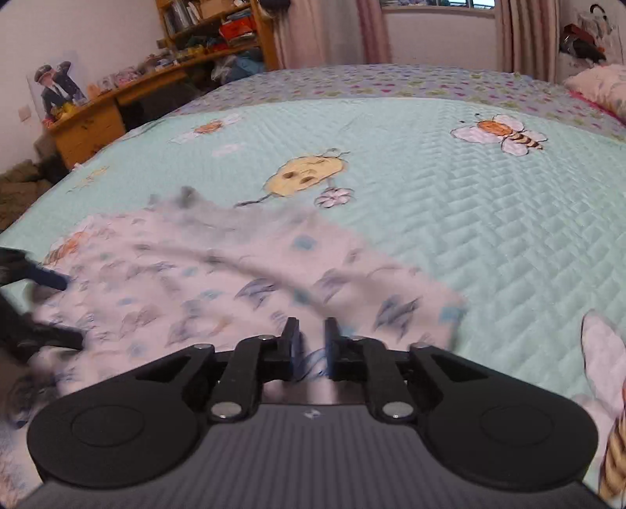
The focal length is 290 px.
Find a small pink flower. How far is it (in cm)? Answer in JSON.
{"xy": [335, 196], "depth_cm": 27.4}
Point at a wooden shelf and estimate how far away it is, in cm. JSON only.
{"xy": [219, 31], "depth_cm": 163.0}
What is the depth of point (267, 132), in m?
0.493
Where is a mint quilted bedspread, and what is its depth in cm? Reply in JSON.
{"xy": [449, 219], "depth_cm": 21.9}
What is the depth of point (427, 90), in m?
0.623
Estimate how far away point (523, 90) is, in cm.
62.5
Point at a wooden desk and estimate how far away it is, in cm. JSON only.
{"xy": [93, 117], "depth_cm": 110.0}
